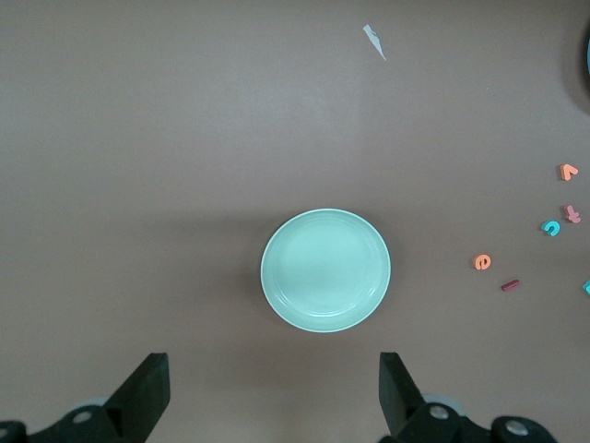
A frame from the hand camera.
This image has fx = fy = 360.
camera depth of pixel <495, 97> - 527 mm
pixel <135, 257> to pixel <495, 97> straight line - 594 mm
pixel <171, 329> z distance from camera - 574 mm
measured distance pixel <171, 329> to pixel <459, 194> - 505 mm
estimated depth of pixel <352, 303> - 570 mm
